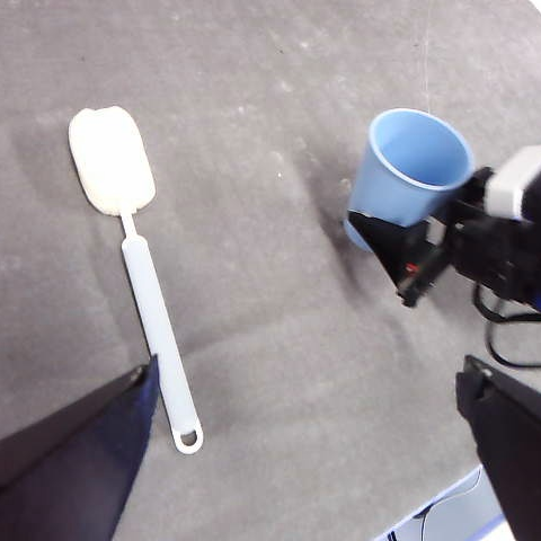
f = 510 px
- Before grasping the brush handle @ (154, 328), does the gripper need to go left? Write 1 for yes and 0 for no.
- 1
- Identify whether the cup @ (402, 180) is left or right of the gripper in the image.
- right
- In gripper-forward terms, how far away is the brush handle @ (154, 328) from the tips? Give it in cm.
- 21.5cm
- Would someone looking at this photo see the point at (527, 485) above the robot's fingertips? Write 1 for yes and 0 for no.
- 0
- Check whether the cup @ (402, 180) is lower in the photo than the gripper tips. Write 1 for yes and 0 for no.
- 0
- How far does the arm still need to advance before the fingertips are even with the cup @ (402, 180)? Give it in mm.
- 255mm
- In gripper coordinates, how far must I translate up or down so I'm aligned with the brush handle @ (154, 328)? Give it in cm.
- down 9.6cm
